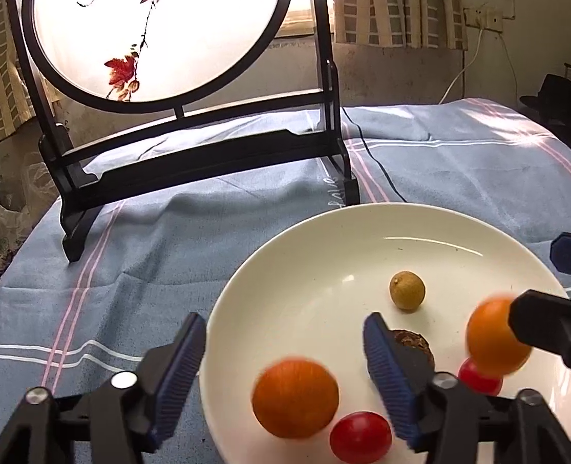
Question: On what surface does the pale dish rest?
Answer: The dish rests on a table covered with a blue-grey cloth that has pink and white lines.

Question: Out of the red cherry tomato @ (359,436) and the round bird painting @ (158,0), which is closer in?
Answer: the red cherry tomato

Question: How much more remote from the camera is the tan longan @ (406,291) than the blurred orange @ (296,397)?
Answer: about 69mm

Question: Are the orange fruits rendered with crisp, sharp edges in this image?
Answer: No, the orange fruits appear blurred, with soft edges.

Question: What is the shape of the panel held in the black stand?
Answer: The panel held in the black stand is round.

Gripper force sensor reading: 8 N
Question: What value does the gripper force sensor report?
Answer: 8 N

